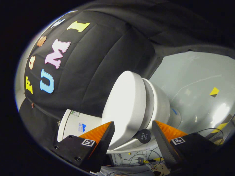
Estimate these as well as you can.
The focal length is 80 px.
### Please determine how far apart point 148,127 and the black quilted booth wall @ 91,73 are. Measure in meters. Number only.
0.708

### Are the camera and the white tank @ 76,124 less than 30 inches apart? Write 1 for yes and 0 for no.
1

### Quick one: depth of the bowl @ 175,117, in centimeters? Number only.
24.0

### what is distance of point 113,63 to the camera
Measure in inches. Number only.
27.9

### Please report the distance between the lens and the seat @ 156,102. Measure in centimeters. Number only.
16.4

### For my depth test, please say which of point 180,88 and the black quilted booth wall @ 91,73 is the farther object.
black quilted booth wall @ 91,73

